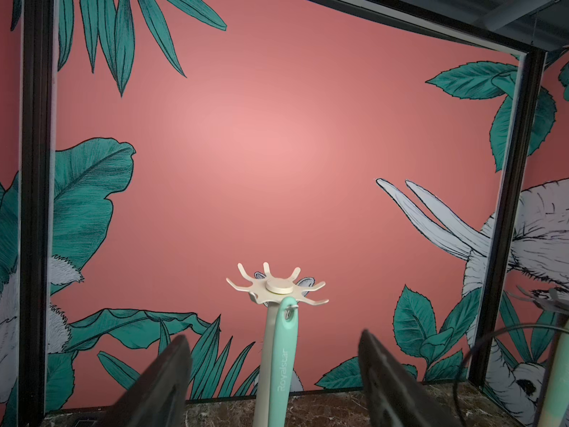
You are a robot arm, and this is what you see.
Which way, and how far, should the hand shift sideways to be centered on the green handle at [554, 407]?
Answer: Right: 0.300 m
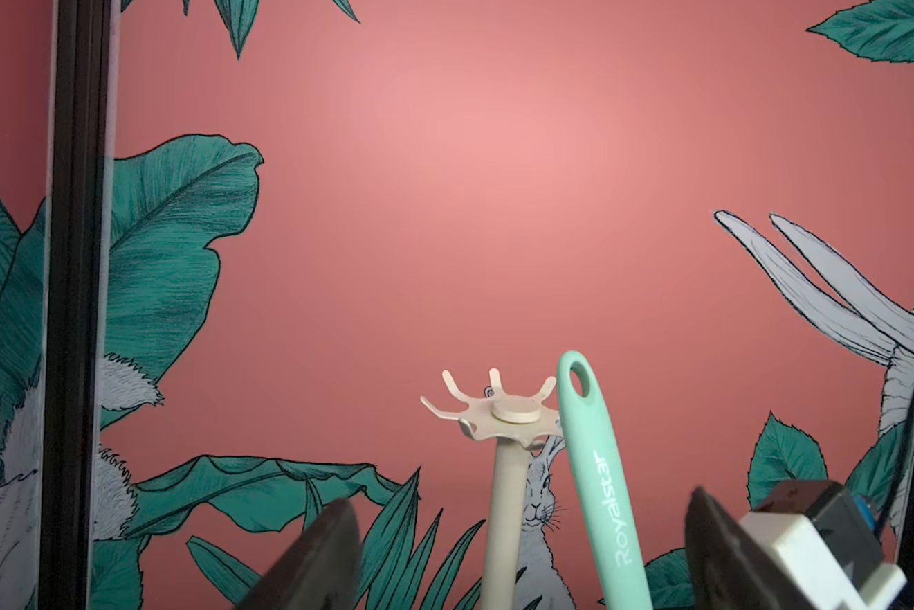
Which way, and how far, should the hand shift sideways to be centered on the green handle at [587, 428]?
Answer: Right: 0.025 m
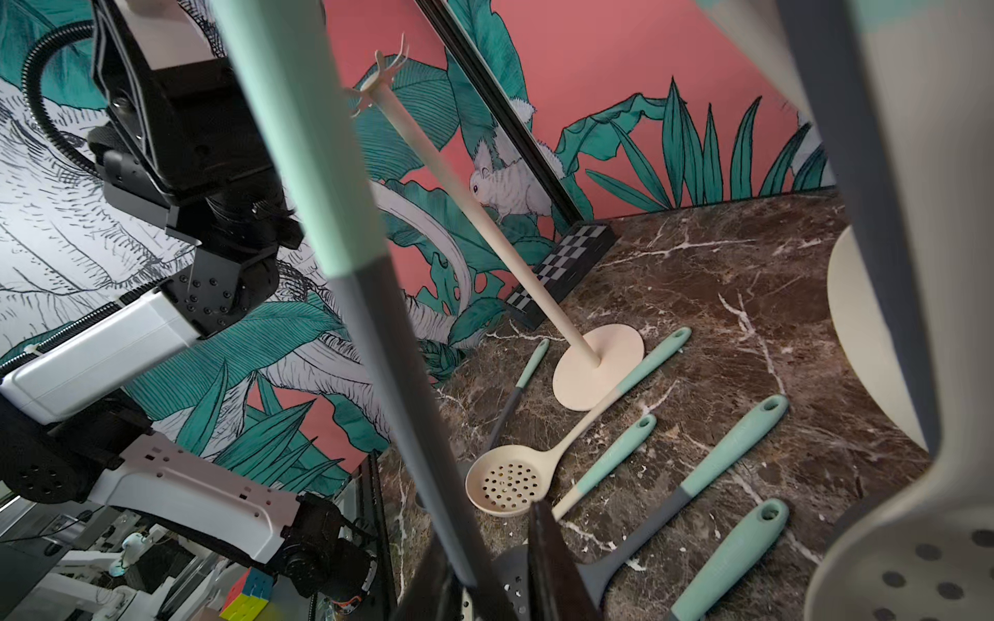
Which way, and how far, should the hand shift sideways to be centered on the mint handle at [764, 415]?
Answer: Right: 0.228 m
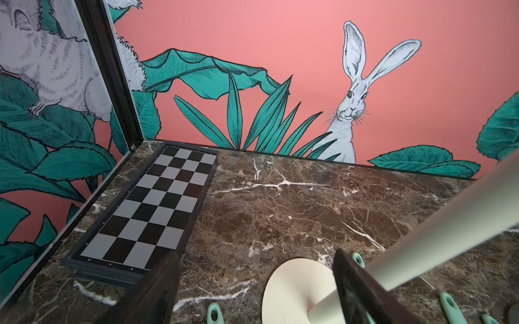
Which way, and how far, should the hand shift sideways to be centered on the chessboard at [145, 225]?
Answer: Left: 0.159 m
